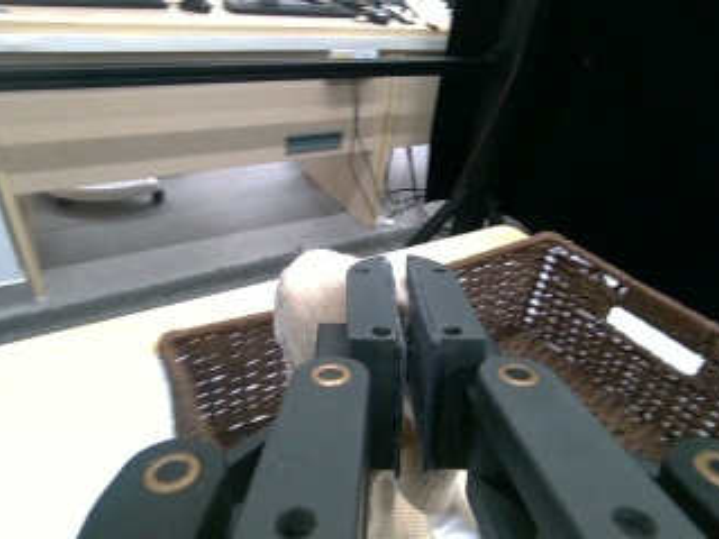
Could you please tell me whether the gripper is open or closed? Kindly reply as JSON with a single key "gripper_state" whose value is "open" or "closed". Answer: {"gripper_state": "closed"}
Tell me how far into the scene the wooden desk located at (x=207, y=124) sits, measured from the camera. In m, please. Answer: 1.45
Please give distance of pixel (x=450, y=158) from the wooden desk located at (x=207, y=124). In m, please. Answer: 0.83
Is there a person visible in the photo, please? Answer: No, there is no person visible in the photo.
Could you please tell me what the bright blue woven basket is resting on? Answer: The basket is actually brown; it's on a light-coloured tabletop.
